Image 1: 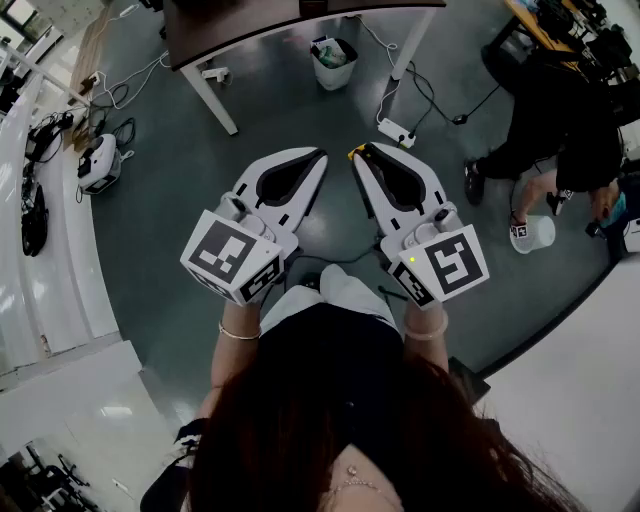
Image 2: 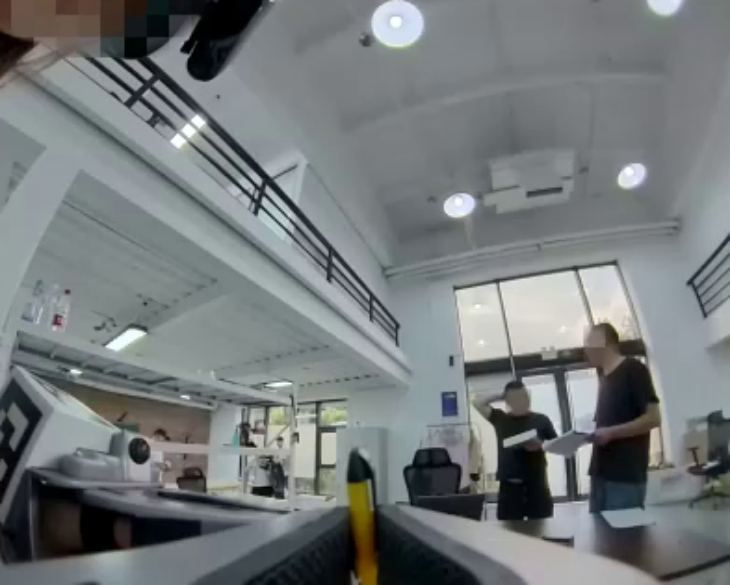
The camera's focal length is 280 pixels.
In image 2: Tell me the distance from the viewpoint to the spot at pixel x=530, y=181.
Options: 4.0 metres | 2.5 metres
4.0 metres
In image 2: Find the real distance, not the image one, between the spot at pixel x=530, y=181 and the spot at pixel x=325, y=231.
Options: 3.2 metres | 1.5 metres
3.2 metres
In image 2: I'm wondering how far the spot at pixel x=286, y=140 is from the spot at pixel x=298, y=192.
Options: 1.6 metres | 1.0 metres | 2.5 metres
1.0 metres
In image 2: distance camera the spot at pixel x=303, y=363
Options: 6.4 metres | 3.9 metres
3.9 metres
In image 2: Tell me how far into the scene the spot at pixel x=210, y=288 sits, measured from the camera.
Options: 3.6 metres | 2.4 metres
2.4 metres
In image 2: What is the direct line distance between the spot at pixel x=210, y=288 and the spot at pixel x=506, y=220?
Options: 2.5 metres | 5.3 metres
5.3 metres
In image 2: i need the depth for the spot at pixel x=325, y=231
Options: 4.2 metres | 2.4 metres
4.2 metres
